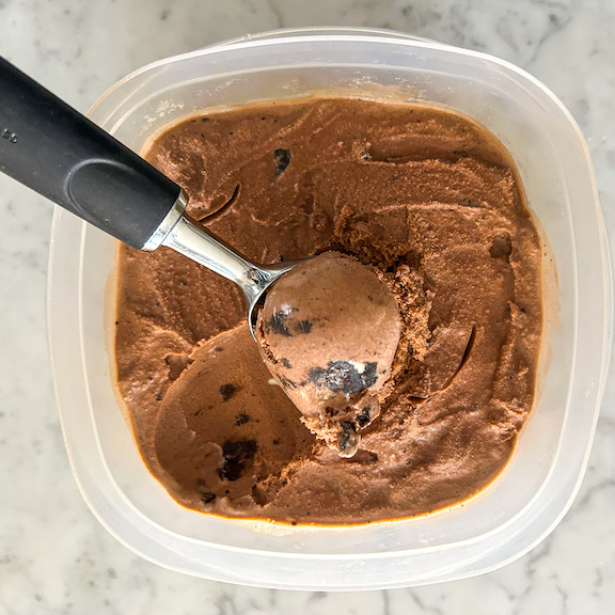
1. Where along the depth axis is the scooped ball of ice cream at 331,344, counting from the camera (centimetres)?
Maybe 20 centimetres.
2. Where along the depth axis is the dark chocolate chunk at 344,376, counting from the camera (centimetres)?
Maybe 20 centimetres.
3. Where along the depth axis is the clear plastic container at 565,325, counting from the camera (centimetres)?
Maybe 24 centimetres.
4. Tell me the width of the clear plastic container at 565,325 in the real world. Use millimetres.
That'd be about 206 millimetres.
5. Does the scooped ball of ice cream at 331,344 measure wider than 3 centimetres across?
Yep.
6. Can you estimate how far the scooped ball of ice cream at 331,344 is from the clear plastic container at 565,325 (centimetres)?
9 centimetres or so.
